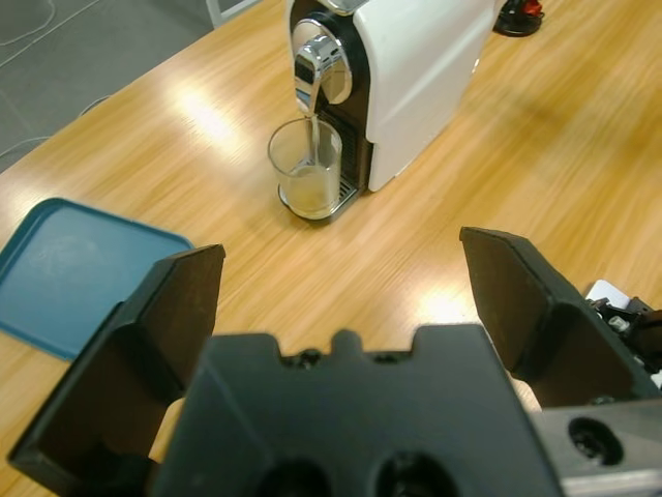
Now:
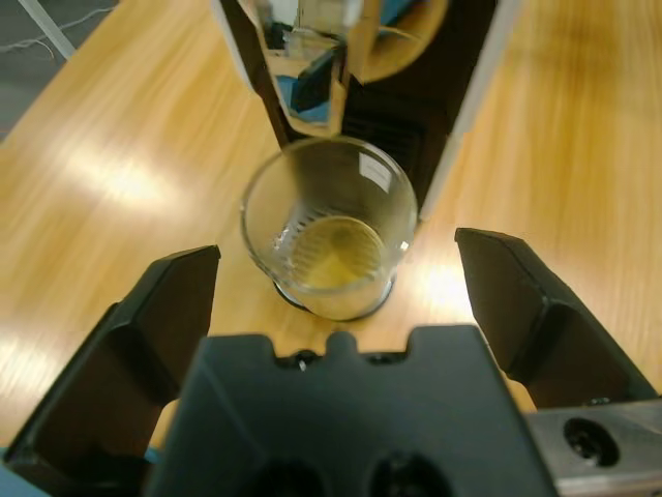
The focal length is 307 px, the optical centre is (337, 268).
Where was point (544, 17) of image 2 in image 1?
[517, 104]
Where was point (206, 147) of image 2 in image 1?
[274, 111]
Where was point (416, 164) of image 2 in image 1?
[356, 149]
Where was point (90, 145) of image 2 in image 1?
[211, 85]
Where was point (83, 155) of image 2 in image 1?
[205, 89]
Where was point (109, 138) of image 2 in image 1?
[223, 85]
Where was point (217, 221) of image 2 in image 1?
[263, 152]
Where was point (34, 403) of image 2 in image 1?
[135, 204]
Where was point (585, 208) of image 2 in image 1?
[466, 221]
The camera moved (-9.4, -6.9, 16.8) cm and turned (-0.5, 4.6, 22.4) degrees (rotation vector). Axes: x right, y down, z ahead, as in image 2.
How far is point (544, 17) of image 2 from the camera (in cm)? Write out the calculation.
In image 1: (517, 104)
Lens distortion: too large to triangulate
Depth by eye ≈ 30.7 cm
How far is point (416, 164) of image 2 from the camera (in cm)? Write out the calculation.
In image 1: (356, 149)
Lens distortion: small
With the camera's turn undone = (356, 149) rotated by (0.5, -4.6, -22.4) degrees = (284, 152)
Shift in x = 284 − 416 = -132 px
Pixels from centre = 284 − 337 = -53 px
Depth = (focal length × move right − pixels from centre × move ahead) / shift = (307 × (-9.4) − (-53) × 16.8) / (-132) = (-2885.8 − (-890.4)) / (-132) = -1995.4 / (-132) = 15.1 cm
